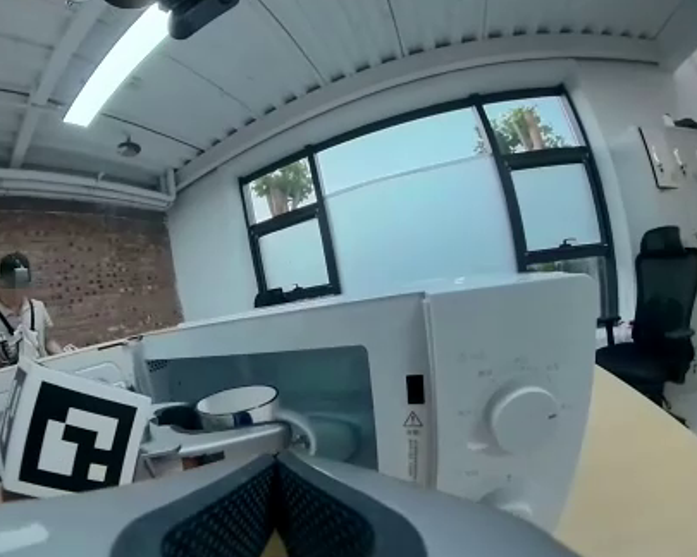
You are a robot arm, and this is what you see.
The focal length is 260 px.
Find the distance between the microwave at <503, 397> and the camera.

5.3 inches

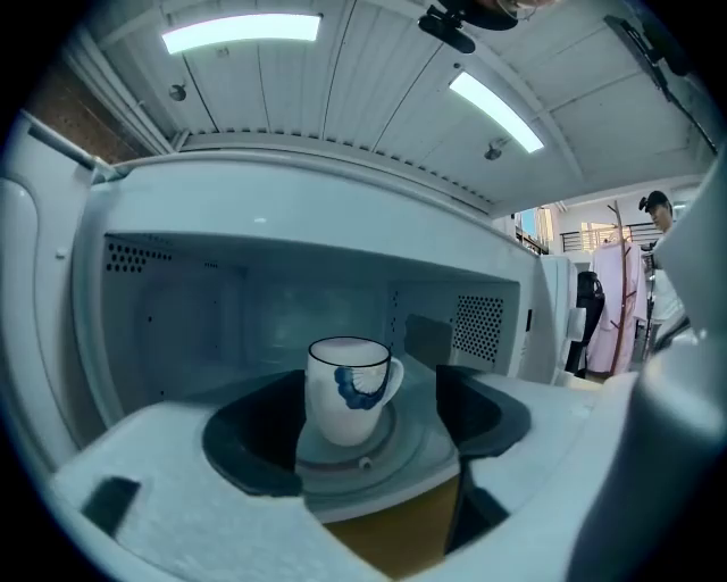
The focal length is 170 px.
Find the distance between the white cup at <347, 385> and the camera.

4.8 inches

